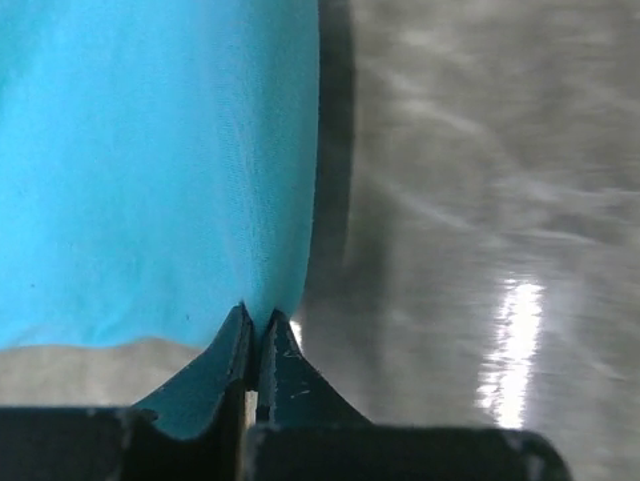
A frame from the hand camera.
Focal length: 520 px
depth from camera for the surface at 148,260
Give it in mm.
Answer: 182 millimeters.
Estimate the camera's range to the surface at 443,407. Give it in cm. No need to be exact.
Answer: 18 centimeters.
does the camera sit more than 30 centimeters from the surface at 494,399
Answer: Nope.
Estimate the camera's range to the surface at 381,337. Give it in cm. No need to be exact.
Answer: 18 centimeters.
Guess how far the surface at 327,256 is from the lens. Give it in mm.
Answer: 180 millimeters.
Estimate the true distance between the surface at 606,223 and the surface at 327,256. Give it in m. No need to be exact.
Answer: 0.09 meters.
